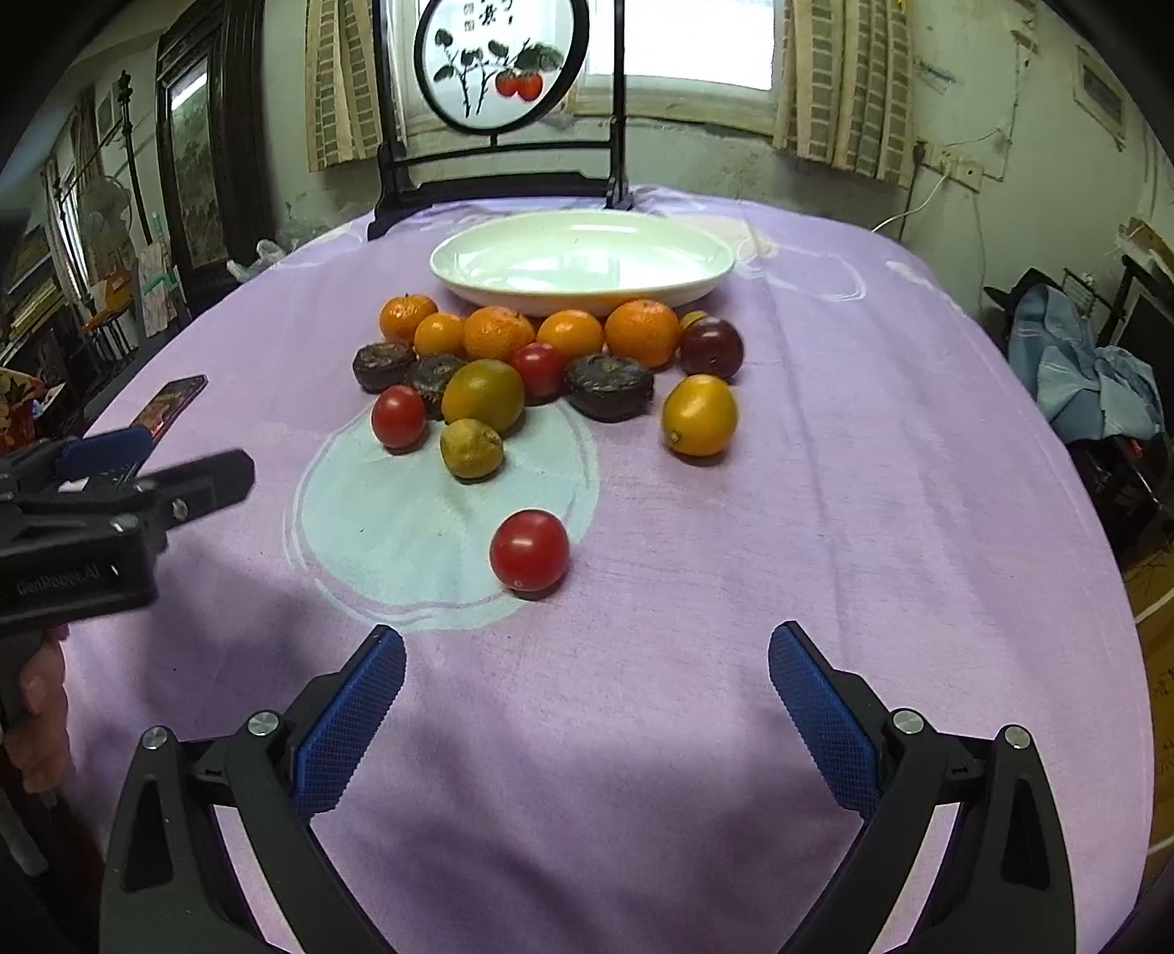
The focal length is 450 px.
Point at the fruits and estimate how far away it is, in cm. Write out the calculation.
Location: (544, 368)
Edges: (532, 343), (553, 401)
Size in the image = √((553 - 532)² + (401 - 343)²) = 62 px
Real size ≈ 3.4 cm
Depth = focal length × real size / size in the image = 450 × 3.4 / 62 = 24.7 cm
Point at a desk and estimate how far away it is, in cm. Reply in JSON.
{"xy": [844, 478], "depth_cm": 20.1}
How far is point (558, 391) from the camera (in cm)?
24.0
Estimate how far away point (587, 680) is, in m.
0.144
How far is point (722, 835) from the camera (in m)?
0.106
